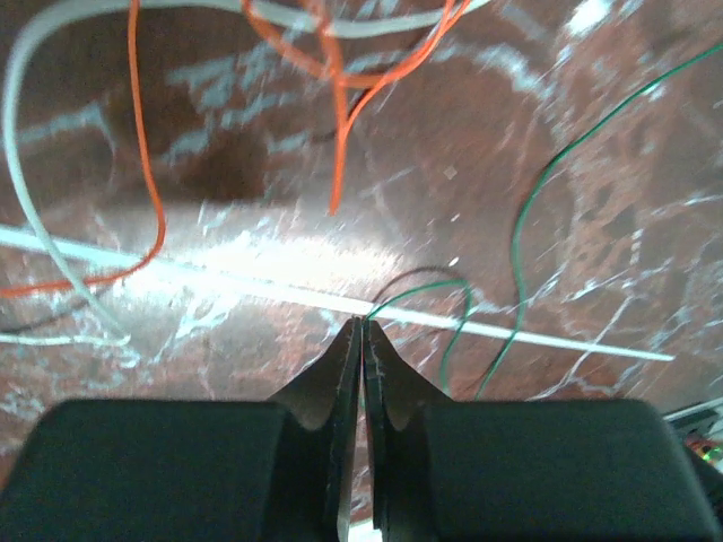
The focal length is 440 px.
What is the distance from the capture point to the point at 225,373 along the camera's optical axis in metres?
0.20

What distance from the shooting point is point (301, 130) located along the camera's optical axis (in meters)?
0.16

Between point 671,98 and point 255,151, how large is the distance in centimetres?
22.2

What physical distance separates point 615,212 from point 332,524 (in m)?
0.26

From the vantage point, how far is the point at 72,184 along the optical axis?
140 millimetres

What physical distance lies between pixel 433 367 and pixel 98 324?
0.17m

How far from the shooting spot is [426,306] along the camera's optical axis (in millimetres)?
233

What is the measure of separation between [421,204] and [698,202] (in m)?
0.22

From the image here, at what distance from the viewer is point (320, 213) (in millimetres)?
182

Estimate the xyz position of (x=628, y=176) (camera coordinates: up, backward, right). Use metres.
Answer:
(0.055, -0.249, 0.151)

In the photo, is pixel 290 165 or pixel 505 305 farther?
pixel 505 305

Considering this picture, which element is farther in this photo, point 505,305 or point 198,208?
point 505,305

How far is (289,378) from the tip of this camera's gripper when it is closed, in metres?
0.08

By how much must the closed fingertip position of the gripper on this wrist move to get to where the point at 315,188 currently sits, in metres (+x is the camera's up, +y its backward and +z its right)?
(0.051, -0.025, -0.012)

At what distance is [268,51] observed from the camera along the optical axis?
0.14 m

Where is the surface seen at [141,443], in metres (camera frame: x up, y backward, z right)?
(-0.013, -0.033, -0.016)

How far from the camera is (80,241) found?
0.15 meters

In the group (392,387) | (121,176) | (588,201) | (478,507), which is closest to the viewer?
(478,507)

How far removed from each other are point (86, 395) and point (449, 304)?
0.568ft

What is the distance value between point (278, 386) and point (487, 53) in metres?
0.18

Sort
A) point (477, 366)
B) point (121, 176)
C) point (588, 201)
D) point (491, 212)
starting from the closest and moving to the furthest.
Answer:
point (121, 176), point (491, 212), point (588, 201), point (477, 366)

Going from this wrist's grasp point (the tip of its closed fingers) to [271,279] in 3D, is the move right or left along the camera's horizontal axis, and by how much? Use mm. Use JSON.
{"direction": "left", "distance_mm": 32}

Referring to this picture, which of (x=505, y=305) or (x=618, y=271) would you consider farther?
(x=618, y=271)

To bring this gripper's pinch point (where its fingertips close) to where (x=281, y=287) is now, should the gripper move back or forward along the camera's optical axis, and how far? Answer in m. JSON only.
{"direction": "forward", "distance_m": 0.041}

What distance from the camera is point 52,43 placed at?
0.400 ft

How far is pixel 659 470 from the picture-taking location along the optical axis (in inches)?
1.23

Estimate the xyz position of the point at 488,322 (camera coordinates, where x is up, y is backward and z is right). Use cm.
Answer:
(-2.9, -26.0, 7.4)
